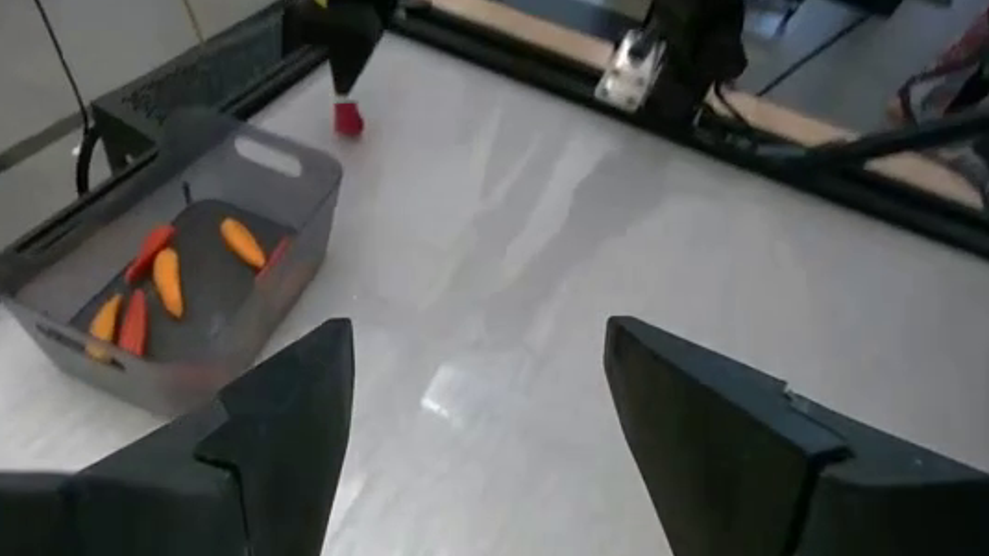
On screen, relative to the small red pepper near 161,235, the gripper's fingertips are lower.
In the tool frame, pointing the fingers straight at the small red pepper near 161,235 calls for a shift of 203 mm to the left and 85 mm down.
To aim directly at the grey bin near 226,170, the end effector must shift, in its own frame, down.
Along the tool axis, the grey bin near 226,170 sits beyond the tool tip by 364 mm.
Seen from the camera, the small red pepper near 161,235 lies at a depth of 440 mm.
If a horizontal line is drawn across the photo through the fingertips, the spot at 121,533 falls below it.
